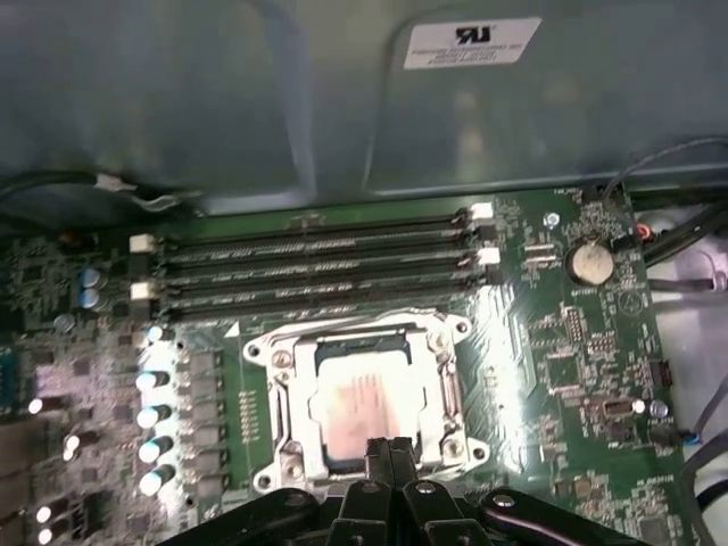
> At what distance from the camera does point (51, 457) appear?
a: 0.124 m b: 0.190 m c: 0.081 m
b
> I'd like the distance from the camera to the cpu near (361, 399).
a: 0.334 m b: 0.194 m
b
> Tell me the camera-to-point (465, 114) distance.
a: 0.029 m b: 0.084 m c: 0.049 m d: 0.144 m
d
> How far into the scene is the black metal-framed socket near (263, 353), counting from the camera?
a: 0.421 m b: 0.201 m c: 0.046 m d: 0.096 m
b
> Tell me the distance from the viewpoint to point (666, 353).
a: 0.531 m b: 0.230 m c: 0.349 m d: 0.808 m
b
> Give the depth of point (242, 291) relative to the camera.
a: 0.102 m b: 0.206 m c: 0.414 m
b
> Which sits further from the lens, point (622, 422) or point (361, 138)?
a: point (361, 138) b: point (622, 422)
b
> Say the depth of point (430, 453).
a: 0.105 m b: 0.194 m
b
